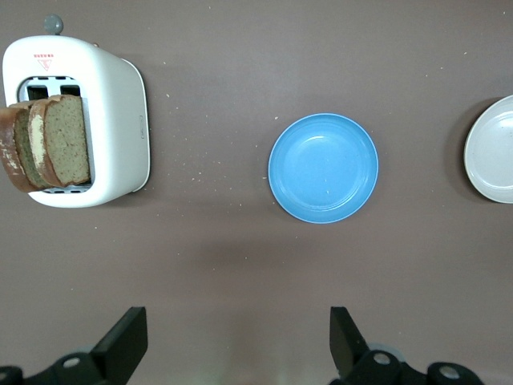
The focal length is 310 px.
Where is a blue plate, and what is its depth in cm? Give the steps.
Pixel: (322, 168)
Edges: (268, 168), (378, 168)
Size in the image = 378 - 268 = 110 px
Actual size ≈ 19.9 cm
Depth = focal length · actual size / size in the image = 310 · 19.9 / 110 = 56.1 cm
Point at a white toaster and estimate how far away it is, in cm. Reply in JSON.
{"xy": [116, 112], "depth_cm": 42.7}
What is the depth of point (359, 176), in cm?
57.3
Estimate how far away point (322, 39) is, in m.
0.534
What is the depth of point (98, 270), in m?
0.614
